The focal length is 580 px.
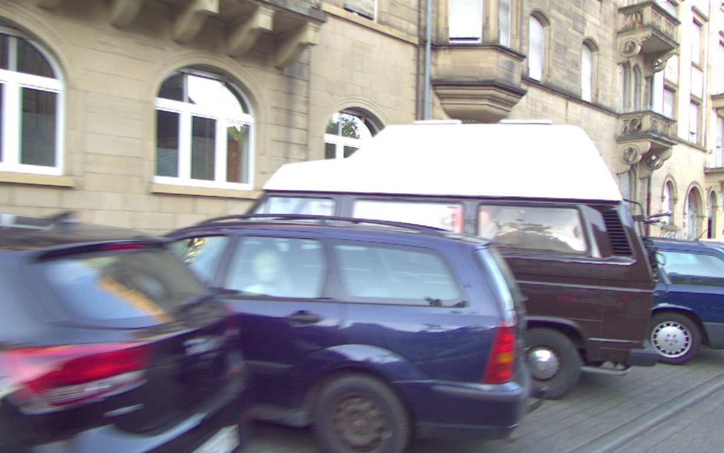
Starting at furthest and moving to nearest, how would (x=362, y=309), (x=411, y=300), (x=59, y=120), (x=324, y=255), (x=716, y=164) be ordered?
(x=716, y=164) > (x=59, y=120) > (x=362, y=309) > (x=411, y=300) > (x=324, y=255)

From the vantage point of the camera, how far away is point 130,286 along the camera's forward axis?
256cm

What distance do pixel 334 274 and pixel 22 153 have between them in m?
5.82

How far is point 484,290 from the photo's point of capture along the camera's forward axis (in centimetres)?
354

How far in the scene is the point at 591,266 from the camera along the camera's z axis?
212 inches

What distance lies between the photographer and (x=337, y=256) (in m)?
3.92

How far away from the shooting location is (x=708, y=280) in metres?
8.72

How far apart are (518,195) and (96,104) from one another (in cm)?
576

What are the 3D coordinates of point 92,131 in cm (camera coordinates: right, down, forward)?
(-376, -129, 780)

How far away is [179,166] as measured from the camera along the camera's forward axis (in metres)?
9.05

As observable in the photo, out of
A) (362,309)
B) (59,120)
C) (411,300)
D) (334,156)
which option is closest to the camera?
(411,300)

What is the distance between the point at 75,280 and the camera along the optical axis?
220cm

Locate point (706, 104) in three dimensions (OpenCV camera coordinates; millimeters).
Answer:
(15974, -5483, 29828)

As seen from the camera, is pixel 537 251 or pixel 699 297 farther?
pixel 699 297

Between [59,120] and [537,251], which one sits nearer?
[537,251]

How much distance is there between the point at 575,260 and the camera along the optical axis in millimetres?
5428

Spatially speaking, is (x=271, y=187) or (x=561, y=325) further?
(x=271, y=187)

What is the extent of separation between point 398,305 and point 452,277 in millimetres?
1480

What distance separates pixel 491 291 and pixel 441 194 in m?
2.36

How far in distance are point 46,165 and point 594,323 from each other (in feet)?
22.7

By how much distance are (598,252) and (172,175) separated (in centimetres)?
628

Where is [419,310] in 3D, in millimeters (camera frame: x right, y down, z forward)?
(452, 654, 4826)

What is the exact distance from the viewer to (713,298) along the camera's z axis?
737cm
